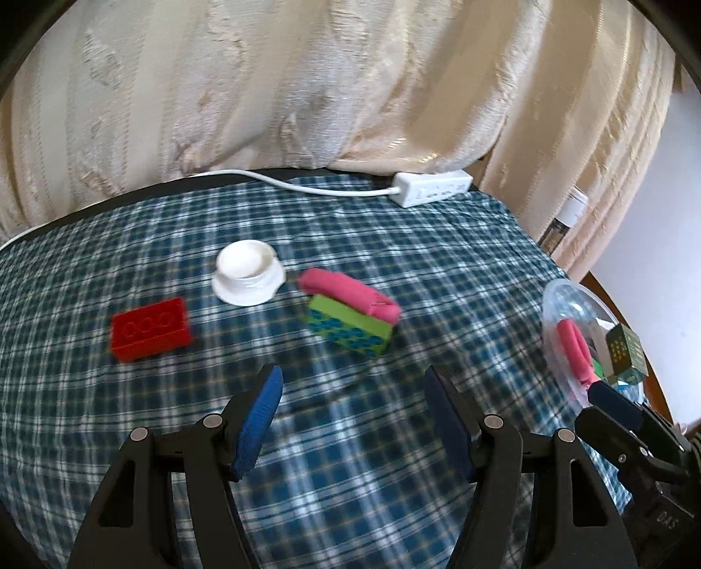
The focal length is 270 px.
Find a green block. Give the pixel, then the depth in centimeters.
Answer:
[349, 330], 18.8 centimeters

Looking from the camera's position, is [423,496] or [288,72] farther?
[288,72]

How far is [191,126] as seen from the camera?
10.03 inches

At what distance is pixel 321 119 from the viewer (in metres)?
0.277

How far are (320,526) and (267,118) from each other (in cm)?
39.9

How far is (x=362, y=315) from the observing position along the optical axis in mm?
189

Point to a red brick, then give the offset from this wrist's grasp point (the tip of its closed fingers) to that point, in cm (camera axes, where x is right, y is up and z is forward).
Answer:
[150, 328], offset (-14.5, 1.2, 2.4)

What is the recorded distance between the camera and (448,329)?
0.235 meters

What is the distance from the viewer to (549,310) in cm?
23.5

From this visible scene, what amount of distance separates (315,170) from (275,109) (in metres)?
0.125

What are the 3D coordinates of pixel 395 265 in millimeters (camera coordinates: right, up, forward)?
(46, 32, 277)

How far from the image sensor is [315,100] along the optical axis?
0.252 metres

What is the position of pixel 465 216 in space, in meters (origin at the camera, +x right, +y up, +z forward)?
(0.178, 0.127, 0.387)

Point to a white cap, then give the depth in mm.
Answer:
[248, 272], 208 mm

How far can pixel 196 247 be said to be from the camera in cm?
24.0

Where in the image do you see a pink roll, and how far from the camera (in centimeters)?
(350, 294), 19.1 centimeters

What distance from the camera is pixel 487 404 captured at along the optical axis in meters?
0.189

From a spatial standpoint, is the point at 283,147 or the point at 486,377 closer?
the point at 486,377

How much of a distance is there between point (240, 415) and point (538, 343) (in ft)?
0.962

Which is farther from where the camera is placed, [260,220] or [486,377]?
[260,220]

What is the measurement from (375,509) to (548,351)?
0.722 feet

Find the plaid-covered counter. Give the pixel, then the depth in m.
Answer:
(438, 244), 0.319 m
